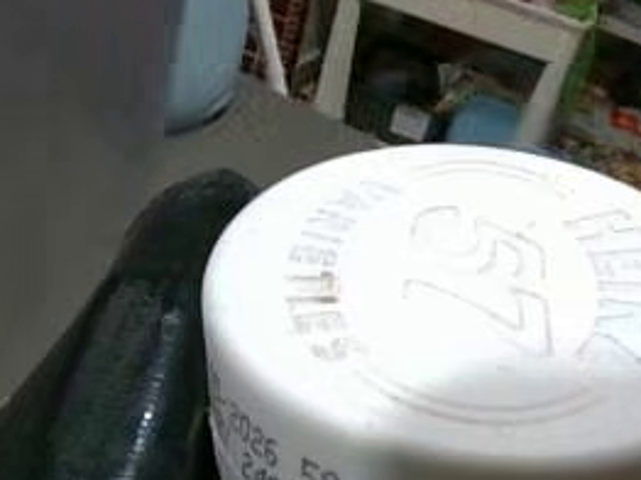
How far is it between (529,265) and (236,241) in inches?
0.79

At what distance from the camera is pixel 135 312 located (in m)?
0.068

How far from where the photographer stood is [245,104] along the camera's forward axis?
108.3cm

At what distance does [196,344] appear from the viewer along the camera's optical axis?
0.220 ft

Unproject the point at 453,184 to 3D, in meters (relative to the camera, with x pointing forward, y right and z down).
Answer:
(0.075, 0.010, -0.004)

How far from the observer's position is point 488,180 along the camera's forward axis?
0.248 feet

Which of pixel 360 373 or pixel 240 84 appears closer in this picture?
pixel 360 373

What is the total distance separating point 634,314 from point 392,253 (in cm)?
1.6

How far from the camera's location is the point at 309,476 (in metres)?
0.060

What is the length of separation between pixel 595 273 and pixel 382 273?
0.015 meters

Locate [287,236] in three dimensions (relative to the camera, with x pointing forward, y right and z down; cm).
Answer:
(6.9, -0.2, 0.0)

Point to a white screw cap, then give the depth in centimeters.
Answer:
(485, 375), 5.9 centimeters

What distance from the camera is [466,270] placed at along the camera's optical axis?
0.217 feet

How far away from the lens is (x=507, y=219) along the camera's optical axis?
71 millimetres

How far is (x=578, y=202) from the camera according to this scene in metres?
0.074

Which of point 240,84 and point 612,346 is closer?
point 612,346

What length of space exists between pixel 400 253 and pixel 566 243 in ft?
0.039
